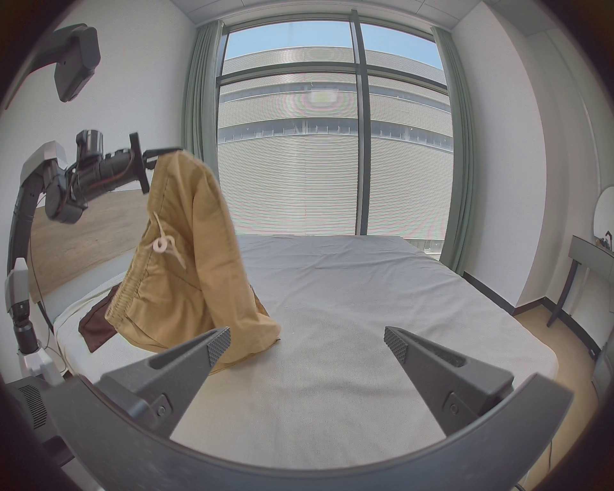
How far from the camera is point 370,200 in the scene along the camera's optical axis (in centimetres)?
138.6

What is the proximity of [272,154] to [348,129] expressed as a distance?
73.8cm

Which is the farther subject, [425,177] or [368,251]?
[425,177]

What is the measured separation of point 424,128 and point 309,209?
1.40 metres

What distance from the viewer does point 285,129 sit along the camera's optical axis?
1.31 meters

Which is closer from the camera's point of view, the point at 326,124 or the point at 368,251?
the point at 368,251

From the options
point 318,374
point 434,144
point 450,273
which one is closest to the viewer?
point 318,374

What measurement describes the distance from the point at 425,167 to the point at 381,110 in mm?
662

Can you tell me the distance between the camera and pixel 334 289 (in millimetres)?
633

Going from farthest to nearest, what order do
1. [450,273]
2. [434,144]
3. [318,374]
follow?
[434,144]
[450,273]
[318,374]

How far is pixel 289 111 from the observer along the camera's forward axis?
1260mm

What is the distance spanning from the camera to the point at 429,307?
0.48 m

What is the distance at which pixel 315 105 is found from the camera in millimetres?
1243

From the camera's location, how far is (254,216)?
1533 mm

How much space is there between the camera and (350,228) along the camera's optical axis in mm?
1589

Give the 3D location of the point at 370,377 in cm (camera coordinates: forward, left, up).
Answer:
(27.8, -13.6, -27.9)

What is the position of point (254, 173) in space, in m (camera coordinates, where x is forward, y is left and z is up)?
(1.421, 0.483, 0.668)

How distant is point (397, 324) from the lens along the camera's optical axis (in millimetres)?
421

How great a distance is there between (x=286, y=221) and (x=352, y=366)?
137.0 cm

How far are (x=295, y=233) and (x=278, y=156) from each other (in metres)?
0.73

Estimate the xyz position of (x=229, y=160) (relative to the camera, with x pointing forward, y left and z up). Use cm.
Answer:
(137.4, 72.6, 80.6)

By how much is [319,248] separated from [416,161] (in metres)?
1.23
